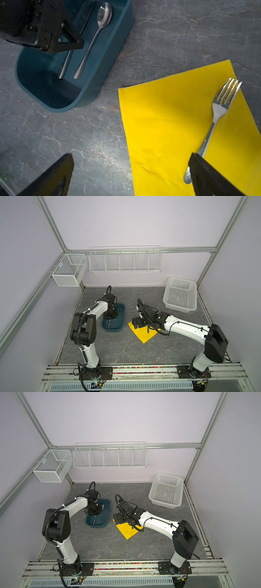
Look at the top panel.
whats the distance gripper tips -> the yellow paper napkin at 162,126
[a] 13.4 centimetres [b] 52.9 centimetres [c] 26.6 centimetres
[a] 13.4 centimetres

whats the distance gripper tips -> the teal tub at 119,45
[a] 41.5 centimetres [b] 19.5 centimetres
[b] 19.5 centimetres

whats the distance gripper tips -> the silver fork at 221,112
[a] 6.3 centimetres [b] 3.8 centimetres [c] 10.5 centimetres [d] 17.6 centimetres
[d] 17.6 centimetres

